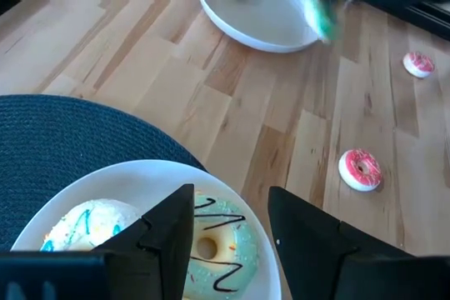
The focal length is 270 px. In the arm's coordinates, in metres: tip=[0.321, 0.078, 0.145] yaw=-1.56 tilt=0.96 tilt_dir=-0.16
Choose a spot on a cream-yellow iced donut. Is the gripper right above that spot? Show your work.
Cream-yellow iced donut: at (217, 247)
Going straight down, the gripper lands at: (186, 268)
Gap right in the picture ≈ 0.021 m
Gap up in the picture ≈ 0.013 m
Picture right, in the arm's axes = (cos(yaw), sin(yaw)) = (cos(-1.56), sin(-1.56)) = (0.011, -1.000)
Picture up, in the arm's axes = (-sin(yaw), cos(yaw)) = (1.000, 0.011)
Move = gap right * picture right + gap up * picture up = 0.021 * (0.011, -1.000) + 0.013 * (1.000, 0.011) = (0.013, -0.021) m
Goal = tip + move = (0.321, 0.078) + (0.013, -0.021) = (0.334, 0.057) m
Length of the move = sqrt(0.013^2 + (-0.021)^2) = 0.025 m
Lined up (within 0.02 m)? 0.025 >= 0.02, so no
